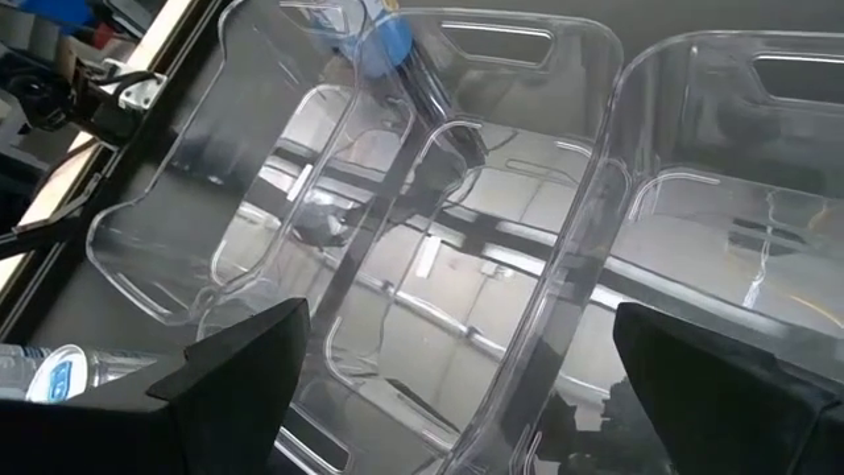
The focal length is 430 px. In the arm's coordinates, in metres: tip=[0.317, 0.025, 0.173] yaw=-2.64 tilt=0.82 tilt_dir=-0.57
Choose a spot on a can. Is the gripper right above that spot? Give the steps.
Can: pixel (74, 370)
Spot straight below the gripper: (574, 359)
Error right in the picture: about -0.257 m
Error up in the picture: about -0.009 m
Picture right, in the arm's axes = (cos(yaw), sin(yaw)) = (cos(-2.64), sin(-2.64)) = (-0.877, -0.481)
Picture up, in the arm's axes = (-sin(yaw), cos(yaw)) = (0.481, -0.877)
Move = error right * picture right + error up * picture up = -0.257 * (-0.877, -0.481) + (-0.009) * (0.481, -0.877) = (0.221, 0.132) m
New position = tip + move = (0.317, 0.025) + (0.221, 0.132) = (0.538, 0.157) m
Length of the move = sqrt(0.221^2 + 0.132^2) = 0.257 m
Lined up (within 0.02 m)? 0.257 >= 0.02, so no
